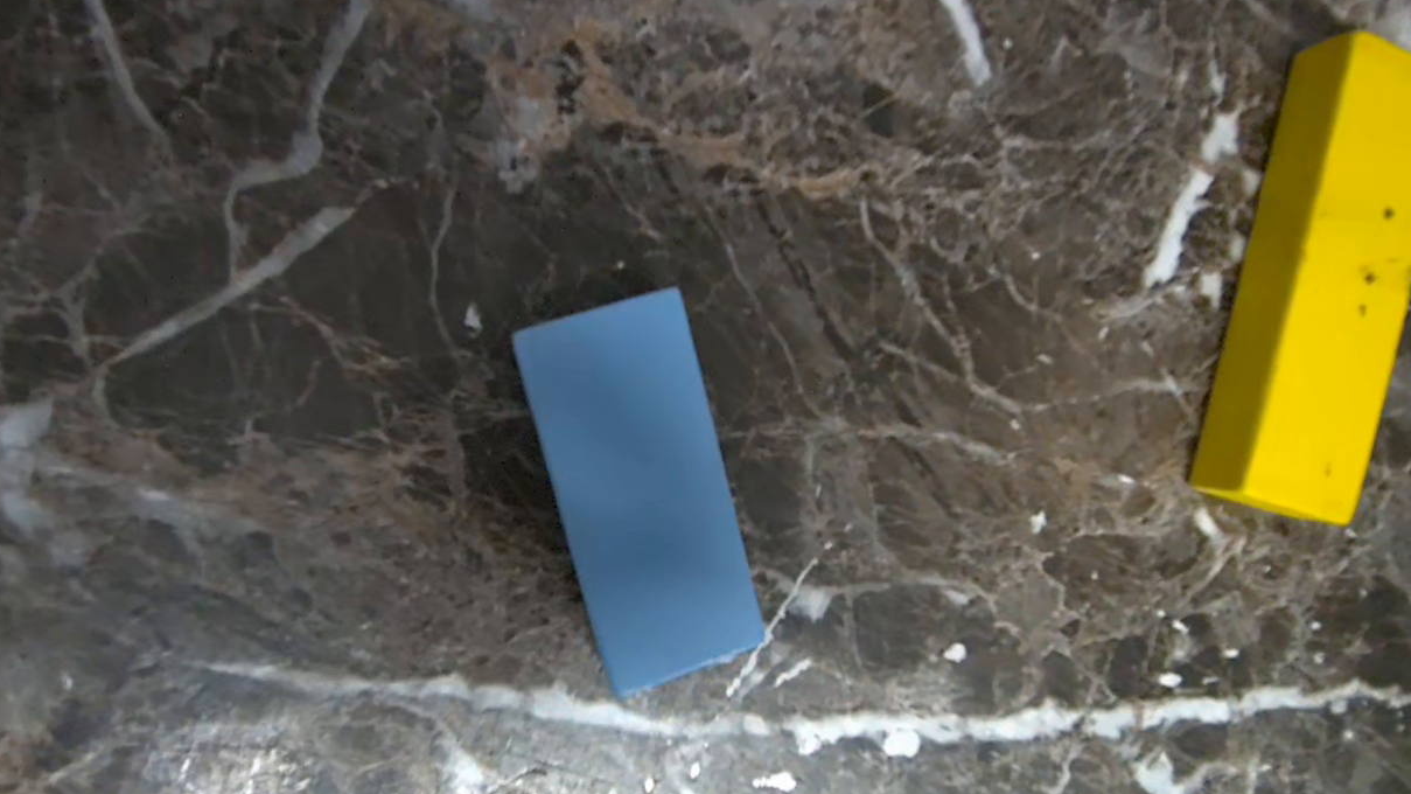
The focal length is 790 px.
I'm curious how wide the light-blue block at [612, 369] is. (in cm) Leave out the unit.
2.9

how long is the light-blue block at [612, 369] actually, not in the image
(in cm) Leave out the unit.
6.0

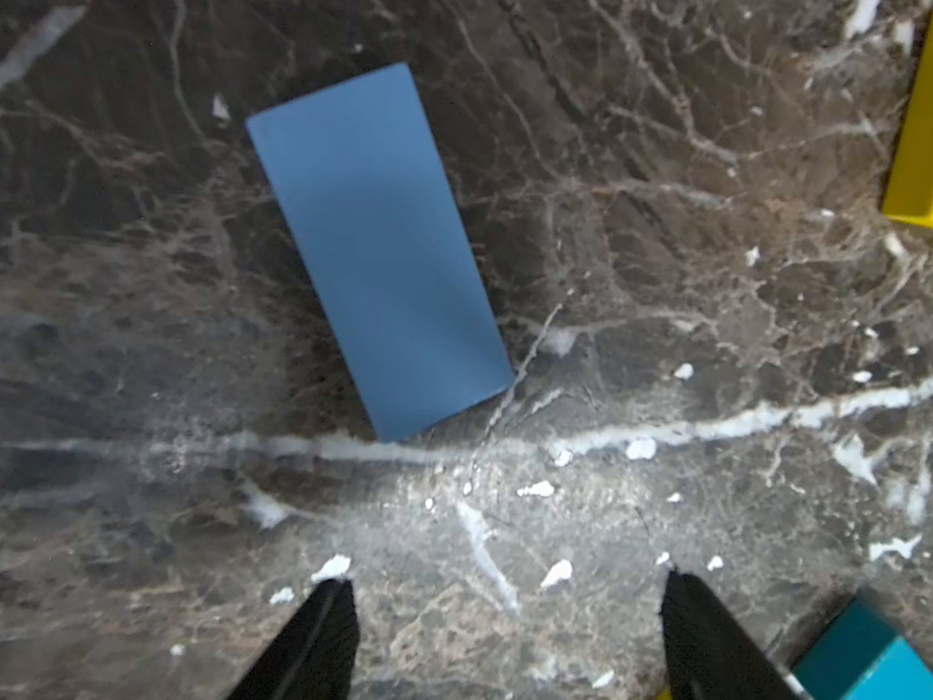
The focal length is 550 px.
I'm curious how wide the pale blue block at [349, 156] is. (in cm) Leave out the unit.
2.9

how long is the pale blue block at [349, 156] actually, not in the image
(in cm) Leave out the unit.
6.0

